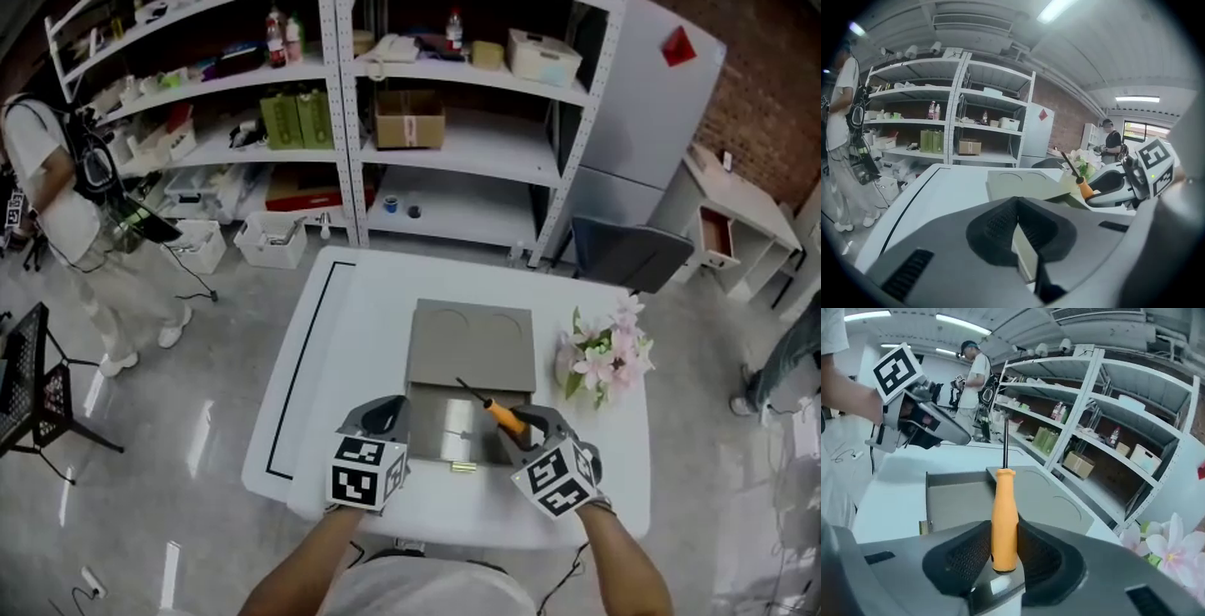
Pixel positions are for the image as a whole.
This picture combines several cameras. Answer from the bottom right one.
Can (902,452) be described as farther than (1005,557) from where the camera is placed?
Yes

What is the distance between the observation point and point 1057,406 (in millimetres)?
1300

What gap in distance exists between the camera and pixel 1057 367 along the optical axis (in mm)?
1368

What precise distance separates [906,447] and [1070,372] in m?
2.08

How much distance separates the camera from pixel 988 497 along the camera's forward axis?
24.1cm

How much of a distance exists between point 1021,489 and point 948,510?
15.2 cm

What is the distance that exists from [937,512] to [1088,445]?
6.059 feet

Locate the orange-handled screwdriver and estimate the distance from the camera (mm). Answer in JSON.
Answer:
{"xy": [1005, 513], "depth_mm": 100}

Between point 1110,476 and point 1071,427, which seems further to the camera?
point 1110,476

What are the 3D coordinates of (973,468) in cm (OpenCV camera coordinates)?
(-12.0, 1.9, 32.8)

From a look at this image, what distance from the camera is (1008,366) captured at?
6.414 feet

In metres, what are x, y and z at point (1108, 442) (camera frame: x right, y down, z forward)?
(0.894, -0.185, 0.907)

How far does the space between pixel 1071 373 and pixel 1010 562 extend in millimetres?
2127

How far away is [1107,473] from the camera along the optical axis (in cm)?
131.2

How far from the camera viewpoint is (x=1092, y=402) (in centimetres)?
110.1

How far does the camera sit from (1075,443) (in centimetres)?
154.4

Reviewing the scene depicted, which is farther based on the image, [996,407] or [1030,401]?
[996,407]

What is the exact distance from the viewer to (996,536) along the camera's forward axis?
0.310 ft
